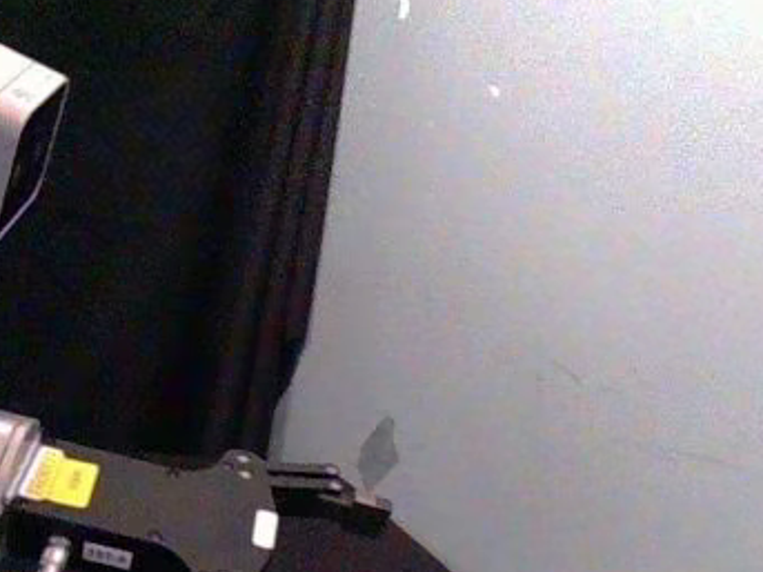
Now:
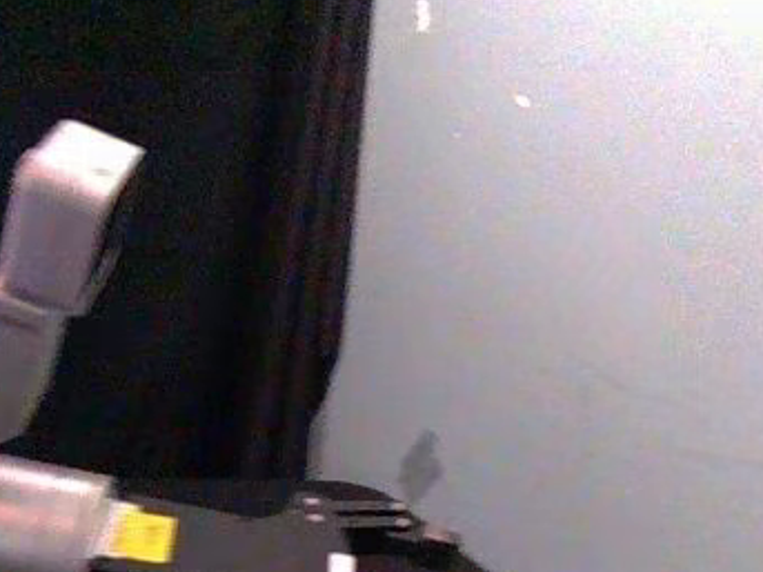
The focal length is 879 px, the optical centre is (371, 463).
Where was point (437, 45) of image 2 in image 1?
[414, 33]
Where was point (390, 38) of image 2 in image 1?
[371, 23]
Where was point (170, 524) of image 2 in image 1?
[94, 470]
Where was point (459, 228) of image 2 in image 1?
[426, 216]
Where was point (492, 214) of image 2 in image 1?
[459, 203]
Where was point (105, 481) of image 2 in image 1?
[28, 423]
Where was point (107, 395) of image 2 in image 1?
[67, 368]
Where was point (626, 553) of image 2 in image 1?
[571, 543]
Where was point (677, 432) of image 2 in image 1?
[626, 424]
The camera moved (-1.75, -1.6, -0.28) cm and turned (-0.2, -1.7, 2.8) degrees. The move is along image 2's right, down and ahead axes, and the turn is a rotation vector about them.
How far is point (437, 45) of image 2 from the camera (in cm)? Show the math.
Same point in image 1: (414, 33)
Lens distortion: small
Corrected for the turn = (414, 33) rotated by (0.2, 1.7, -2.8) degrees = (419, 26)
Shift in y = 26 - 45 = -19 px
Pixels from centre = 26 - 463 = -437 px
Depth = (focal length * move down - pixels from centre * move ahead) / shift = (879 * (-1.6) - (-437) * (-0.28)) / (-19) = (-1406.4 - 122.36) / (-19) = -1528.76 / (-19) = 80.5 cm
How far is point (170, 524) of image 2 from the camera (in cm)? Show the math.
Same point in image 1: (94, 470)
Lens distortion: small
Corrected for the turn = (94, 470) rotated by (0.2, 1.7, -2.8) degrees = (123, 480)
Shift in x = 123 - 170 = -47 px
Pixels from centre = 123 - 371 = -248 px
Depth = (focal length * move right - pixels from centre * move ahead) / shift = (879 * (-1.75) - (-248) * (-0.28)) / (-47) = (-1538.25 - 69.44) / (-47) = -1607.69 / (-47) = 34.2 cm
